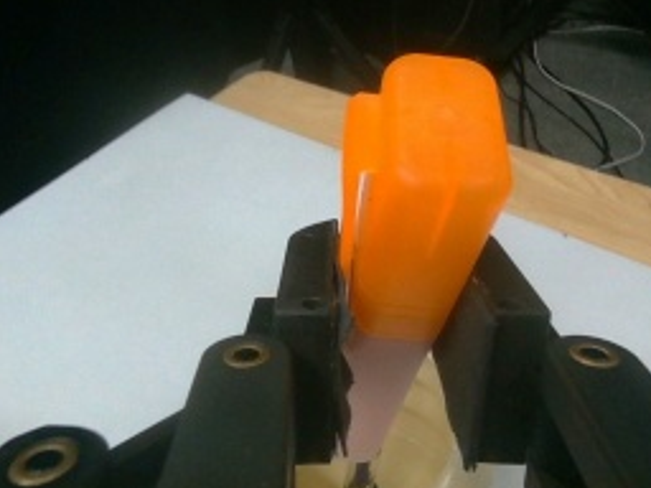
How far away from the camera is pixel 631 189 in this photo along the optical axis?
413 mm

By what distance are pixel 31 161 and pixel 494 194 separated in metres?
0.97

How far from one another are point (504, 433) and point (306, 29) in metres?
1.60

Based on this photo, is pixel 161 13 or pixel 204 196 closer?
pixel 204 196

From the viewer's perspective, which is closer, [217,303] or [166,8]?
[217,303]

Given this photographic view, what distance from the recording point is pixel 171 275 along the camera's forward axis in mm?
393

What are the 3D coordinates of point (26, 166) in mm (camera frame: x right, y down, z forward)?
(-478, -124, 887)

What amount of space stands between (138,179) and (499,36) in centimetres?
138.3

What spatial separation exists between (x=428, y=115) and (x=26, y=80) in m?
0.95

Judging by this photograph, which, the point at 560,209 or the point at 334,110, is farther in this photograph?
the point at 334,110

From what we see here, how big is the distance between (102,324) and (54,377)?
44 mm

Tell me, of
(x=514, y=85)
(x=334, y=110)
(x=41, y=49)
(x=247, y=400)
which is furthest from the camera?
(x=514, y=85)

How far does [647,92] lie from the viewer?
1509 millimetres

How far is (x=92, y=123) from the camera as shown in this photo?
38.71 inches

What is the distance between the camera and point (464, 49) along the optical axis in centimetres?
153.2

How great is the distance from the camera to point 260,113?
562 millimetres

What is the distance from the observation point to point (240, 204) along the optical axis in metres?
0.44

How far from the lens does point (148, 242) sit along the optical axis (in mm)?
421

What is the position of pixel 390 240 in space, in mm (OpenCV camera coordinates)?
(9, -1, 75)

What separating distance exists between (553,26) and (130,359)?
189.3 cm

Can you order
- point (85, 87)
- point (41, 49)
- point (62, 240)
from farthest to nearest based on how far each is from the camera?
point (85, 87) → point (41, 49) → point (62, 240)

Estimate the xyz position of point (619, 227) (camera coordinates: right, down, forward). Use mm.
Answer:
(209, -12, 389)

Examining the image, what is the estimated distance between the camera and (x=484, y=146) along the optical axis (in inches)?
2.74
